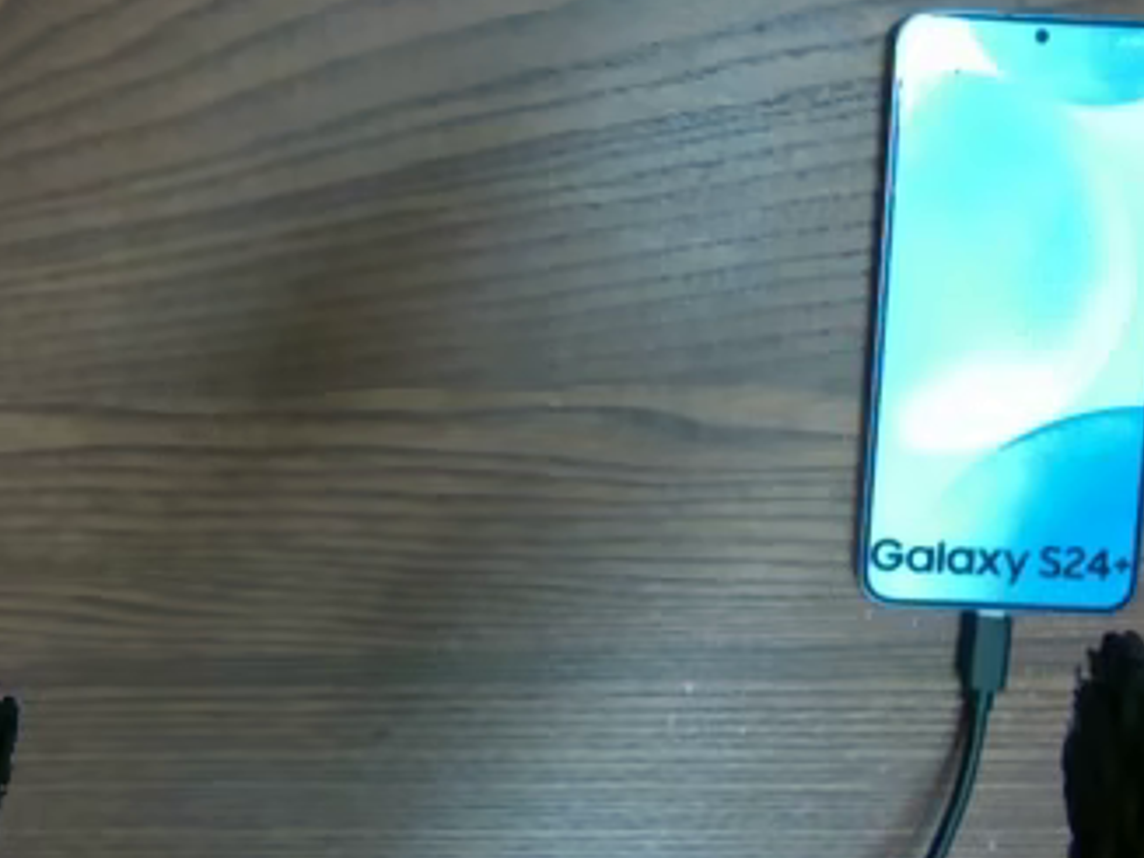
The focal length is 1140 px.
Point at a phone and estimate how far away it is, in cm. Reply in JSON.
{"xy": [1033, 99], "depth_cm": 29.5}
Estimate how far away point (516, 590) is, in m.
0.31
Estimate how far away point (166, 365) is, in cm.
30.7
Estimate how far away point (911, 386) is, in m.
0.30
